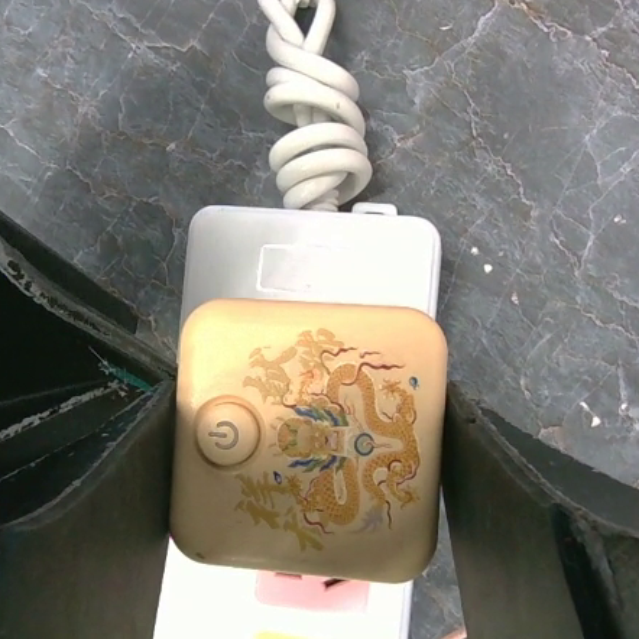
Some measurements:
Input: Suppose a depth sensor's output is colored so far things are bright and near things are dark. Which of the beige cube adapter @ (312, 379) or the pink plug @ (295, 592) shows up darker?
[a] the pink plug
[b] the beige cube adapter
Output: [b] the beige cube adapter
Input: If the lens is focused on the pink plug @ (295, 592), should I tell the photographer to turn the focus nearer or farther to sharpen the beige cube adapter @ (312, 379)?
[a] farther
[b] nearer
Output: [b] nearer
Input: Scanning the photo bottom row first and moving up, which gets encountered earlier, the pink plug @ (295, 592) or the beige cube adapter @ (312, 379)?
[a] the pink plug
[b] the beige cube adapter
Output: [a] the pink plug
